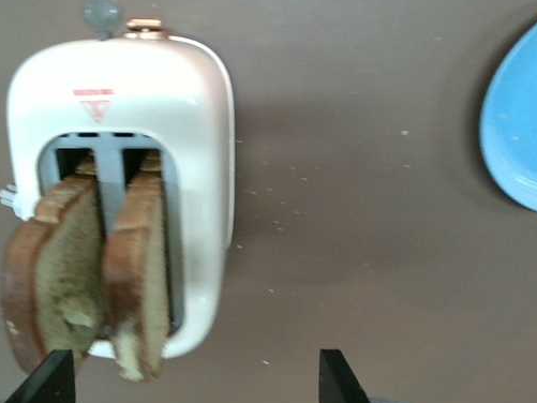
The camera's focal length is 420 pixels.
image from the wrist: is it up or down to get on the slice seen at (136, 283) up
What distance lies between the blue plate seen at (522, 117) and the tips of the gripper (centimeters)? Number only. 37.4
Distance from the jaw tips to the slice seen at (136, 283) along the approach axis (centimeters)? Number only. 5.0
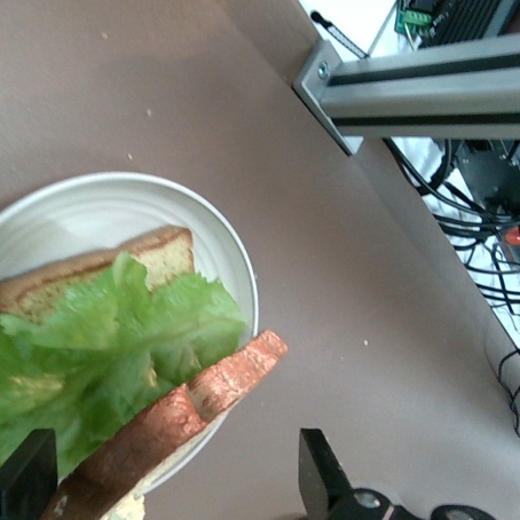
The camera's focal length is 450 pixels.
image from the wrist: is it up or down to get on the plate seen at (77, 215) up
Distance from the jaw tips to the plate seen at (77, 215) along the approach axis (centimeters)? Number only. 7.3
